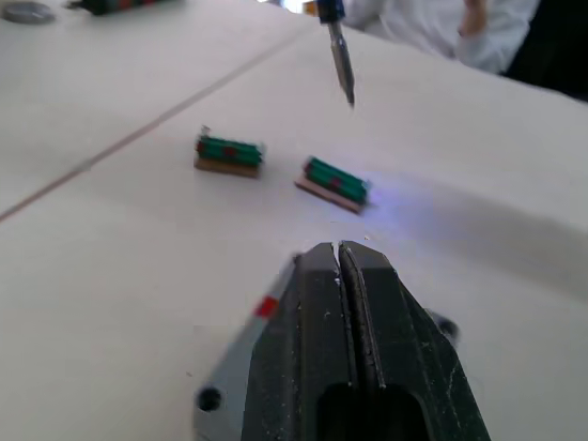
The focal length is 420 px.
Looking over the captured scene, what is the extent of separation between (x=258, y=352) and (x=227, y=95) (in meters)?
0.361

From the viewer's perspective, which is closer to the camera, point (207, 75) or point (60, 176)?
point (60, 176)

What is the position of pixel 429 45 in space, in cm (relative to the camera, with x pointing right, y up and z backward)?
(29.0, 37.5, -89.9)

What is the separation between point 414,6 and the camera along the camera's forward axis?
2.931 ft

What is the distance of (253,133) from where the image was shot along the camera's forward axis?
13.91 inches

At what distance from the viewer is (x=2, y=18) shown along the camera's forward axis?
44.2cm

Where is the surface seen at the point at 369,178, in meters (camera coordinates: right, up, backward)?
(0.059, 0.033, -0.333)

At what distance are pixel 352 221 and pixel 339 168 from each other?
6.1 centimetres

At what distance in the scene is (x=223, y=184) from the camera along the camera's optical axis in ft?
0.973

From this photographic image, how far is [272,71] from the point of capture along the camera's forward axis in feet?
1.497

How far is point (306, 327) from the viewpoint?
0.066 meters

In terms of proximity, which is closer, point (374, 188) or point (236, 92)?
point (374, 188)

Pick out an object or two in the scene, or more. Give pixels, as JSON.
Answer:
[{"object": "person", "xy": [457, 8]}]

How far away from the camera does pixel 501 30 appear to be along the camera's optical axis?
877 mm

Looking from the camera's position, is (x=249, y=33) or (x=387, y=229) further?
(x=249, y=33)

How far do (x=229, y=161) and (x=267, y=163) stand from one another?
1.28 inches

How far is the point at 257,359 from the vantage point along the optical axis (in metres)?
0.066

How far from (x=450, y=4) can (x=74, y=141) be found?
83.4 cm
